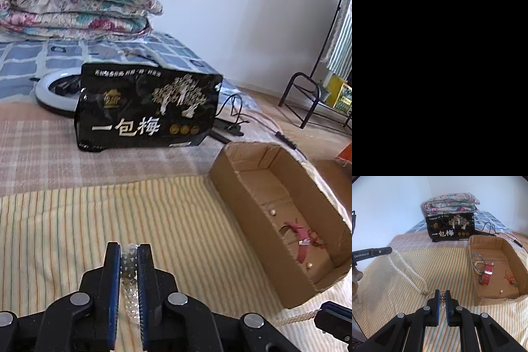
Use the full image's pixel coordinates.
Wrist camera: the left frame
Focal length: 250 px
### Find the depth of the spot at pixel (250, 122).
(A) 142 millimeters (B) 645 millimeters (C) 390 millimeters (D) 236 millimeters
(B) 645 millimeters

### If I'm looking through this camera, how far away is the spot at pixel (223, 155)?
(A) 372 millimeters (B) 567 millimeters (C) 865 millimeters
(A) 372 millimeters

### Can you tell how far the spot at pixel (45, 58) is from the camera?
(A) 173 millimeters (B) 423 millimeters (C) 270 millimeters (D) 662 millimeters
(D) 662 millimeters

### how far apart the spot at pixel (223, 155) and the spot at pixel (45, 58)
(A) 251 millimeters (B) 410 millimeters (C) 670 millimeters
(C) 670 millimeters

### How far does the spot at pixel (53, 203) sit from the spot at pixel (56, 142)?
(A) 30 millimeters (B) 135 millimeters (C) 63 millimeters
(B) 135 millimeters

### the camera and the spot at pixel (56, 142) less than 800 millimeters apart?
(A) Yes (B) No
(A) Yes

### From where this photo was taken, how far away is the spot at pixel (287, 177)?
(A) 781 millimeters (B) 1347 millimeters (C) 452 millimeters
(C) 452 millimeters

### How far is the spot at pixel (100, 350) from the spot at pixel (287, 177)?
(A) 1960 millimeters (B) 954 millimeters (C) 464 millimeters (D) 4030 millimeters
(C) 464 millimeters

